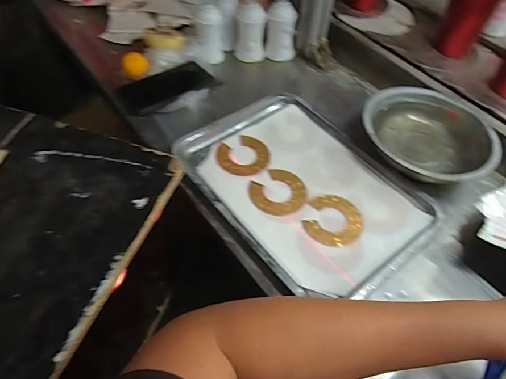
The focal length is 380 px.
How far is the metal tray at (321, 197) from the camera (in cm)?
55.1
